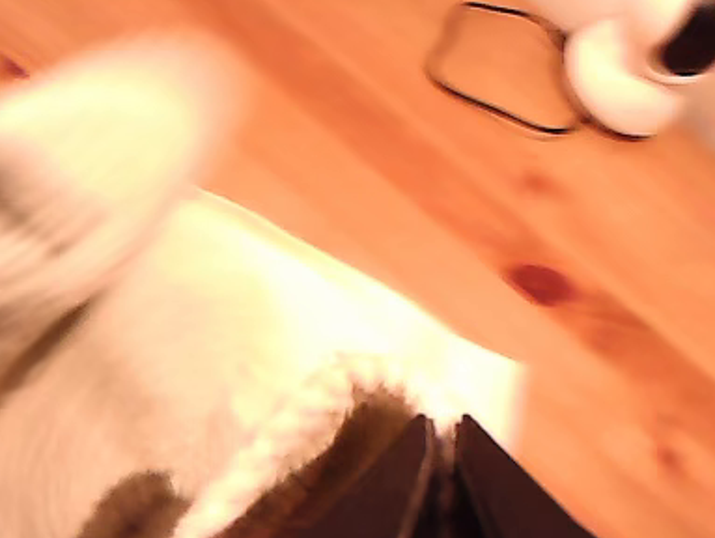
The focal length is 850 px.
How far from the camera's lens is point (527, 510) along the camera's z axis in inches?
3.83

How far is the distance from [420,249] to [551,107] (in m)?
0.169

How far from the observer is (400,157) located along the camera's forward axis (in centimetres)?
46.4

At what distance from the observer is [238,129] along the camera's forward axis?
432mm

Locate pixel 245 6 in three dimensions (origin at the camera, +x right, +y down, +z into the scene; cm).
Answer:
(-6.2, -14.7, 48.1)

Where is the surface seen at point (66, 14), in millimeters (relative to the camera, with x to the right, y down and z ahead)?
(-142, -125, 431)

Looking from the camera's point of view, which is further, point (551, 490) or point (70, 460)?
point (551, 490)

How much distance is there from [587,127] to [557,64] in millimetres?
56

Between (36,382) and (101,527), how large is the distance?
5.4 cm

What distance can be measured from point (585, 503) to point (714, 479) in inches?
3.36

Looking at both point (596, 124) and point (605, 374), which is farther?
point (596, 124)

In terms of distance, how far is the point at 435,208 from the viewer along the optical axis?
0.453 meters

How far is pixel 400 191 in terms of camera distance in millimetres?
450

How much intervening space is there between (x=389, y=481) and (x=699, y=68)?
466 millimetres

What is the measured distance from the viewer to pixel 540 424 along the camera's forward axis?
0.404 m

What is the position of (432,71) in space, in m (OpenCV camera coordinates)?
(0.045, -0.120, 0.513)

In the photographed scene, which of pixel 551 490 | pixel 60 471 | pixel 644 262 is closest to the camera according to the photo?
pixel 60 471

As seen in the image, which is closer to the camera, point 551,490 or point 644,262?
point 551,490

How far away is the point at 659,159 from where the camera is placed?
1.823 feet

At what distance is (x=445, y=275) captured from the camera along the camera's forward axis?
16.97 inches

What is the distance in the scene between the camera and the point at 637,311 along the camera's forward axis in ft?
1.545

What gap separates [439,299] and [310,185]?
86 mm

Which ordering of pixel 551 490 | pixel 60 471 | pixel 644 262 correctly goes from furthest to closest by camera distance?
pixel 644 262 → pixel 551 490 → pixel 60 471
